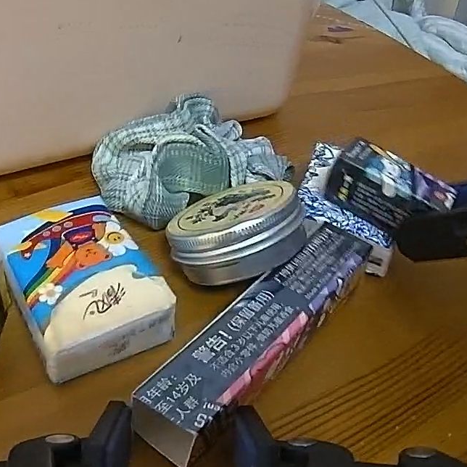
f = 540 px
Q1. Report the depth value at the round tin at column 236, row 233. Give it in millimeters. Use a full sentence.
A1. From where the picture was taken, the round tin at column 236, row 233 is about 188 millimeters away.

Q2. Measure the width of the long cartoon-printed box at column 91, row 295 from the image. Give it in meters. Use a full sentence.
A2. The long cartoon-printed box at column 91, row 295 measures 0.048 meters across.

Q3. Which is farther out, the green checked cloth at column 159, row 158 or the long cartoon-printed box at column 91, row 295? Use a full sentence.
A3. Of the green checked cloth at column 159, row 158 and the long cartoon-printed box at column 91, row 295, the one with the larger depth is the green checked cloth.

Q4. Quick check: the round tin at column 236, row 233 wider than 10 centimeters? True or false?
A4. False.

